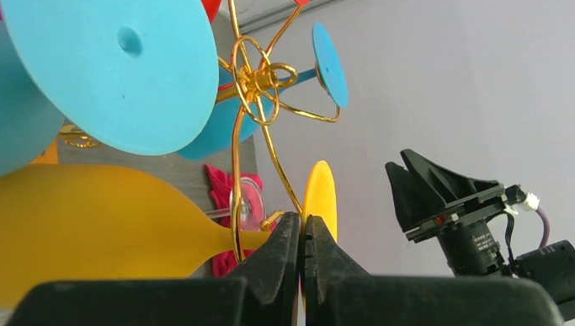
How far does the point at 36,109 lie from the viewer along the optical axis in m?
0.15

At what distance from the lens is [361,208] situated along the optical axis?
0.78 metres

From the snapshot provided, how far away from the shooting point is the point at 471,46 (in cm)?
72.1

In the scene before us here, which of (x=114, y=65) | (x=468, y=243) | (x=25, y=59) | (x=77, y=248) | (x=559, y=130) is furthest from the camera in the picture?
(x=559, y=130)

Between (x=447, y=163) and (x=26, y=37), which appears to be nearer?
(x=26, y=37)

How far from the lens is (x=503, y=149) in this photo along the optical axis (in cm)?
67.3

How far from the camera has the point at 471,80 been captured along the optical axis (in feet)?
2.34

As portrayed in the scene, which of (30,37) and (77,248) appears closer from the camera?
(30,37)

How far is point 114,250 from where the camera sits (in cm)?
15.7

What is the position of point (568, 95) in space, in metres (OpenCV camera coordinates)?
(0.513, -0.123, 0.636)

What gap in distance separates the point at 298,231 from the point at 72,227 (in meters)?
0.10

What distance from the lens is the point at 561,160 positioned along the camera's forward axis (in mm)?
629

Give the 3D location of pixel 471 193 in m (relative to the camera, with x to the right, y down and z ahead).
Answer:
(0.208, 0.034, 0.399)

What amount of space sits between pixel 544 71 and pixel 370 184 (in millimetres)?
393

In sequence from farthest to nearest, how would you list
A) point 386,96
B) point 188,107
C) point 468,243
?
1. point 386,96
2. point 468,243
3. point 188,107

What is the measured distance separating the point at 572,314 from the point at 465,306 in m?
0.42

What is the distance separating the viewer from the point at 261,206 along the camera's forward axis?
0.75 meters

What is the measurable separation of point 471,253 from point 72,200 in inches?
14.77

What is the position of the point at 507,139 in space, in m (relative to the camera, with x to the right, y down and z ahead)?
(0.421, -0.045, 0.673)

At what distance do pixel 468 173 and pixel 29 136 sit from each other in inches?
28.06

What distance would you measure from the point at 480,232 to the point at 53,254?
1.273 ft

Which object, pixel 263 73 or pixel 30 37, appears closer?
pixel 30 37

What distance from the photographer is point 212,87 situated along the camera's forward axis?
5.64 inches
